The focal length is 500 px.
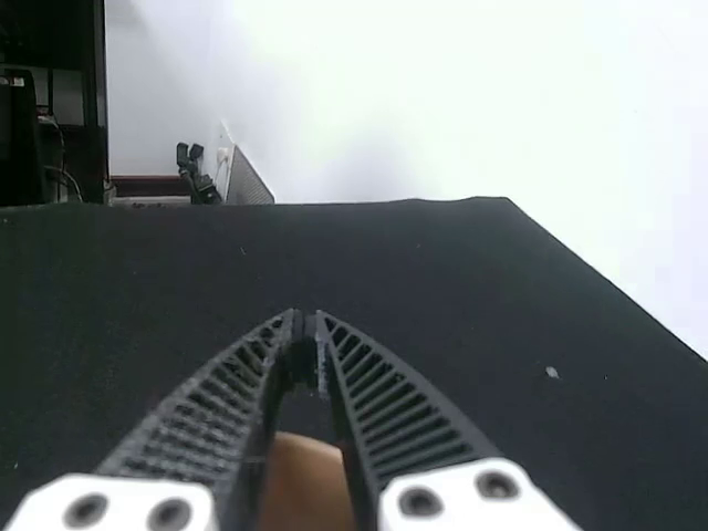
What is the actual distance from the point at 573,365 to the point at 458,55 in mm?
401

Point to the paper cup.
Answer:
[300, 481]

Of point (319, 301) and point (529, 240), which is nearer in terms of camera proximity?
point (319, 301)

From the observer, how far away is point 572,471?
23.4 centimetres

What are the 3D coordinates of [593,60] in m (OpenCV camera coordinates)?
(0.217, -0.176, 0.446)

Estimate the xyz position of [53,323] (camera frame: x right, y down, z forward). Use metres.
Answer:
(-0.136, 0.030, 0.233)

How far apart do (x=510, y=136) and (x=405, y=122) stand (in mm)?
164

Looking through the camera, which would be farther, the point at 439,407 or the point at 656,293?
the point at 656,293

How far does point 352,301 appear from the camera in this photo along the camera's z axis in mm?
288

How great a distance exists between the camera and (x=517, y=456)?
233 mm

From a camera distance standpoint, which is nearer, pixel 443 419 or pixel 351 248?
pixel 443 419

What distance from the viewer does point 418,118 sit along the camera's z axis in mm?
626

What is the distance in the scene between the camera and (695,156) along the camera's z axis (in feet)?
1.28

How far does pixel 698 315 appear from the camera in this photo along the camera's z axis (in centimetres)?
39.7

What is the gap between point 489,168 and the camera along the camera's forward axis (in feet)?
1.79

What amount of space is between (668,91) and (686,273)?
0.15m

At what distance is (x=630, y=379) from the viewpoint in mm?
291

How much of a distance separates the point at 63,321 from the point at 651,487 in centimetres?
28.6
